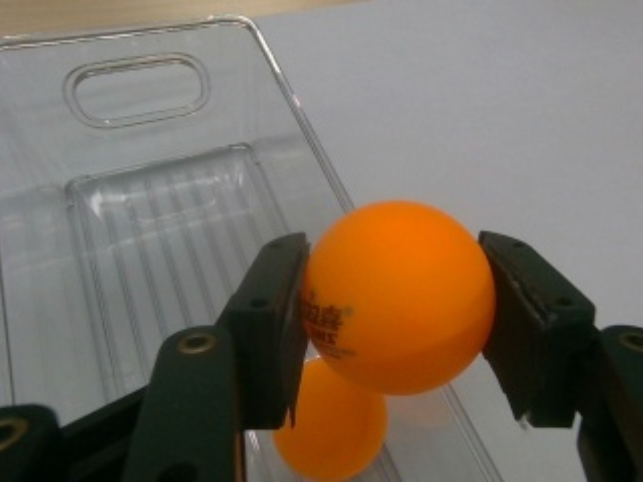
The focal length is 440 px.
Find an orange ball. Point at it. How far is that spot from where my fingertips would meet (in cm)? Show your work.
Where the fingertips would meet: at (389, 266), depth ≈ 11.2 cm
Orange ball: at (398, 284), depth ≈ 6.3 cm
Ahead = object depth - fingertip depth = 6.3 - 11.2 = -4.9 cm
Right of the fingertips ≈ -0.3 cm
Down from the fingertips ≈ 0.0 cm
Distance = √(ahead² + right² + down²) = √((-4.9)² + (-0.3)² + 0.0²) = 4.9 cm
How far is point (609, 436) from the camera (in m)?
0.06
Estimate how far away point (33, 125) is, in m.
0.17
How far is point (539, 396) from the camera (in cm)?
7.0
